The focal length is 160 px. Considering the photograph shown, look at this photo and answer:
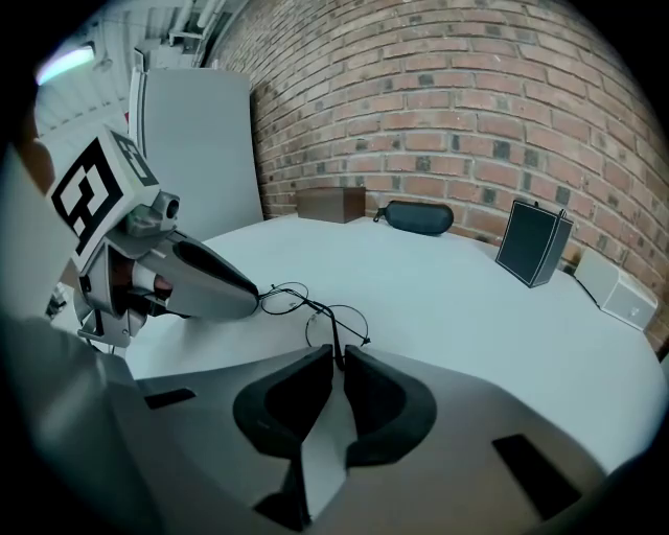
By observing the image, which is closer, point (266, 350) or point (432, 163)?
point (266, 350)

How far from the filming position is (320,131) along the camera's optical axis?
46.0cm

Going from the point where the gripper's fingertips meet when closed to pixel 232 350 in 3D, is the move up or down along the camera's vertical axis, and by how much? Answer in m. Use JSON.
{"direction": "down", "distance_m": 0.021}

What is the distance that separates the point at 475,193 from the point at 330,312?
43.8cm

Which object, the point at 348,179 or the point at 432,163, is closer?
the point at 432,163

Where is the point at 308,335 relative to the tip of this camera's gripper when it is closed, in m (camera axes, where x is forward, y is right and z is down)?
(0.030, -0.019, 0.008)

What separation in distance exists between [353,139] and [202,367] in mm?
619

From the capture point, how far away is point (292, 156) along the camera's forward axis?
586 millimetres

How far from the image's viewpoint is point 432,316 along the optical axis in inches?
5.73

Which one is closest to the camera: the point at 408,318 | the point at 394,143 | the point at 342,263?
the point at 408,318

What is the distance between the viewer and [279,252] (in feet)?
0.980

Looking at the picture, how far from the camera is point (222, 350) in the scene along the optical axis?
0.119 m

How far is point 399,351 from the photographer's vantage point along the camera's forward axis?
117 millimetres

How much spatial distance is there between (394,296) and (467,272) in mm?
144

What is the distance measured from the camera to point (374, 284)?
0.645 feet

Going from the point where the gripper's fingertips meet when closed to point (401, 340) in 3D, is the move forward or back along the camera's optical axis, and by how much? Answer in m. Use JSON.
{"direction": "forward", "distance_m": 0.020}

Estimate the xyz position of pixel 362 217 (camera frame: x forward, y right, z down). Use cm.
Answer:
(49.6, 8.1, -16.7)

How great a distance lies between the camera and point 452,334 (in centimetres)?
12.3

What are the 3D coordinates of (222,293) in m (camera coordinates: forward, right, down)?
(0.104, -0.087, 0.018)

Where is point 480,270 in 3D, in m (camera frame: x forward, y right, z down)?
(0.208, 0.235, 0.001)

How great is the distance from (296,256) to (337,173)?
0.397 m

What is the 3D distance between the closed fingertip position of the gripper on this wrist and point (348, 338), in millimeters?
32

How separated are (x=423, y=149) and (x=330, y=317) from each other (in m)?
0.456

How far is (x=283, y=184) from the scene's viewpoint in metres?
0.696

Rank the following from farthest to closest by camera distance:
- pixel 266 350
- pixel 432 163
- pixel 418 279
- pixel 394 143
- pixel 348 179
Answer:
pixel 348 179
pixel 394 143
pixel 432 163
pixel 418 279
pixel 266 350

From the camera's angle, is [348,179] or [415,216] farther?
[348,179]

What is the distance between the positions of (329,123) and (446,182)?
422mm
